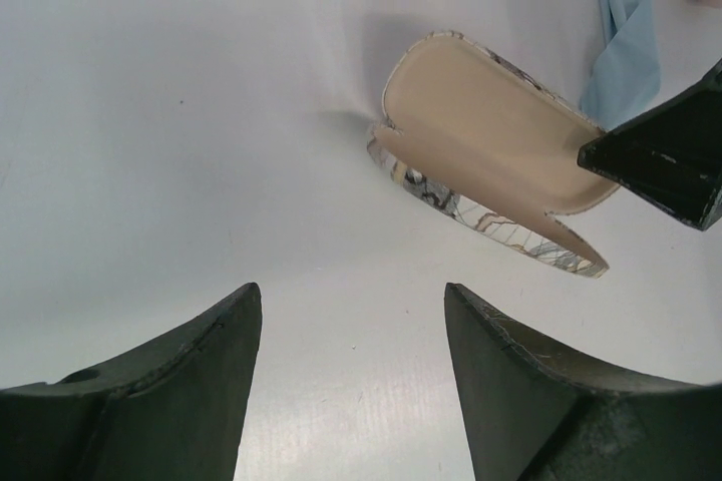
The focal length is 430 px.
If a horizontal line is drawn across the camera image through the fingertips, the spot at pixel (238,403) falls below it.
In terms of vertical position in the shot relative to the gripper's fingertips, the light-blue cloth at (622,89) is further up.
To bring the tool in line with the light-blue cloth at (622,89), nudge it right.
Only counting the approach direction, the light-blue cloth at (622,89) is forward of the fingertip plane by 0.189 m.
